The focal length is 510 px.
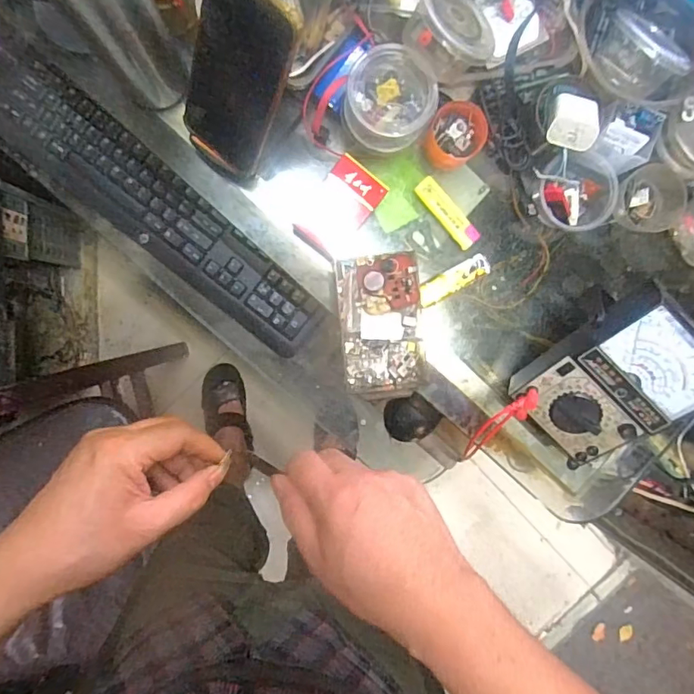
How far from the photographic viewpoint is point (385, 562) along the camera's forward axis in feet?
1.032

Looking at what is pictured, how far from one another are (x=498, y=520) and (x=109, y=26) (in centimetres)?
143.0

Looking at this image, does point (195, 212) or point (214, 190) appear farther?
point (195, 212)

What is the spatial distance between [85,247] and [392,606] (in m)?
1.275

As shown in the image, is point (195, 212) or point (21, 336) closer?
point (195, 212)

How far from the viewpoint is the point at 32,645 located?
2.774ft

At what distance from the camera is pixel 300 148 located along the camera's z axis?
52.6 cm

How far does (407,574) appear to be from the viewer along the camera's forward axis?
312mm

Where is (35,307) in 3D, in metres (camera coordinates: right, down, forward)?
(-0.771, -0.097, 1.266)

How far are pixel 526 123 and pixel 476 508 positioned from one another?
3.859ft

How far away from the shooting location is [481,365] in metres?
0.570

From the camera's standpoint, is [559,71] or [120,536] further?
[559,71]

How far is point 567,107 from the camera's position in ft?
1.566

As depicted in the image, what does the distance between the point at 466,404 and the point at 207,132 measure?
0.380 meters

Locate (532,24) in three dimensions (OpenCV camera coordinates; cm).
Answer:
(17.0, -29.6, 46.9)

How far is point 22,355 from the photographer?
4.130 feet

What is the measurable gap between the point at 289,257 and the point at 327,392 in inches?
8.34

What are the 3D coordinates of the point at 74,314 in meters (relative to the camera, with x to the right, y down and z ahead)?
(-0.695, -0.082, 1.303)

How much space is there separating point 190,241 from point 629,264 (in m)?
0.557

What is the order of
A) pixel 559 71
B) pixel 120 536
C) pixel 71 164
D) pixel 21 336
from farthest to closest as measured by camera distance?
pixel 21 336 > pixel 71 164 > pixel 559 71 > pixel 120 536

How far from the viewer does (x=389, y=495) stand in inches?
13.45

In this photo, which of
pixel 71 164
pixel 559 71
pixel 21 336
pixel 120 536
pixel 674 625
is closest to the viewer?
pixel 120 536

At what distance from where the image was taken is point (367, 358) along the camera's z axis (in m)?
0.517
